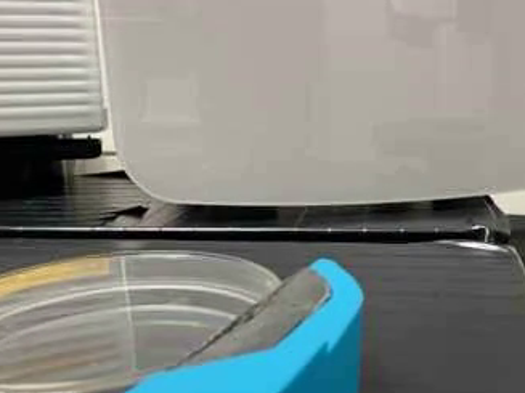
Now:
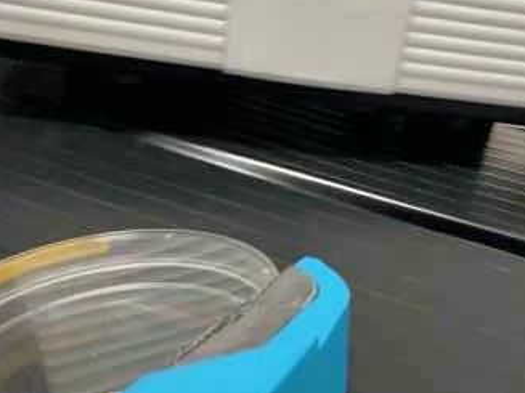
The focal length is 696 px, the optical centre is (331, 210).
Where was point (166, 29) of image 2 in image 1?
out of view
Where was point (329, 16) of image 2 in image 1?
out of view
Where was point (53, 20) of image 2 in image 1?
out of view
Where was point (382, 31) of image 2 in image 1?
out of view
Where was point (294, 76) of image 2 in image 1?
out of view
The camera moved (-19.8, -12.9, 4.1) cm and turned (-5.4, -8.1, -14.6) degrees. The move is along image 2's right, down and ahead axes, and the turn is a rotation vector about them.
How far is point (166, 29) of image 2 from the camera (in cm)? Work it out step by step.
In image 1: out of view, so can't triangulate
Depth ≈ 30.8 cm
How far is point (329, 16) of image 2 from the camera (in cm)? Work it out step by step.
In image 1: out of view, so can't triangulate
Depth ≈ 30.6 cm
